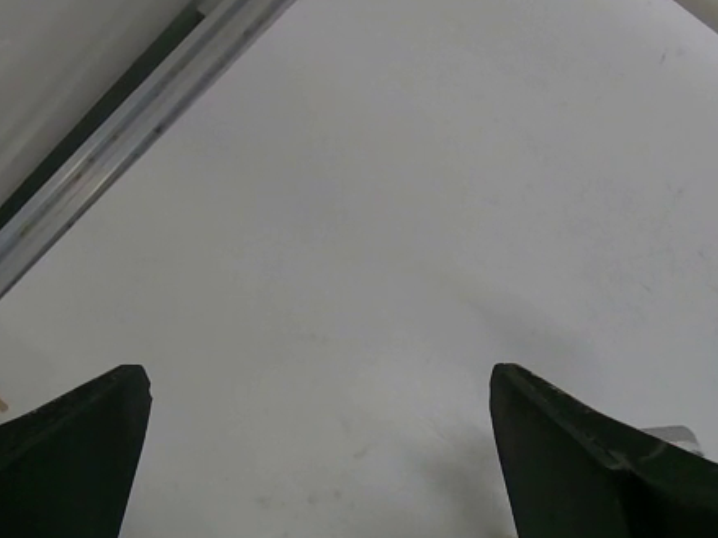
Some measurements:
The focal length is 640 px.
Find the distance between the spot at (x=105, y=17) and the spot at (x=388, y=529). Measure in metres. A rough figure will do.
Roughly 0.45 meters in a straight line.

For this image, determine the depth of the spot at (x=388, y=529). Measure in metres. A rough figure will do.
About 0.46 meters from the camera.

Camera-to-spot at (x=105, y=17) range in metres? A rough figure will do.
It's about 0.51 meters away.

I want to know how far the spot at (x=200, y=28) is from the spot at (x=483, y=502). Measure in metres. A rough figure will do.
It's about 0.46 meters.

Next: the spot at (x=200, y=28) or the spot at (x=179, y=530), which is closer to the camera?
I'd say the spot at (x=179, y=530).

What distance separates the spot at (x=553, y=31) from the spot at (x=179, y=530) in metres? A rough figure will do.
Approximately 0.54 meters.

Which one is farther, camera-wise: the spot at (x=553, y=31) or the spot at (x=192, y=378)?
The farther one is the spot at (x=553, y=31).

